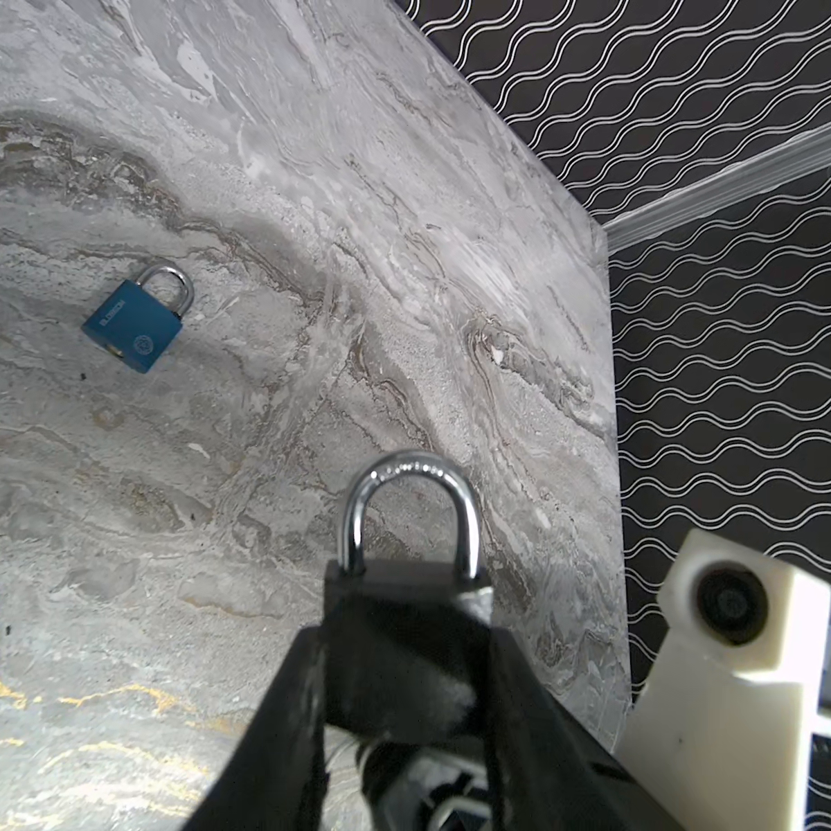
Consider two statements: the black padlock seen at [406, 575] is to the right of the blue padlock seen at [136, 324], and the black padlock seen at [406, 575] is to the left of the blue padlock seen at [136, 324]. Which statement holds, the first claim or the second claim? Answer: The first claim
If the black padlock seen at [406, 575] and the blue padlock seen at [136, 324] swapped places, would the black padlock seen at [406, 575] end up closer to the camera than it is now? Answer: No
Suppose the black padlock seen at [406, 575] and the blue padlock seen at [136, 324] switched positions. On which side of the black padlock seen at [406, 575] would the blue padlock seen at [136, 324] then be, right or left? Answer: Right
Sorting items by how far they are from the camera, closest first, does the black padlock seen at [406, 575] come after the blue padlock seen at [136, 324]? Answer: No
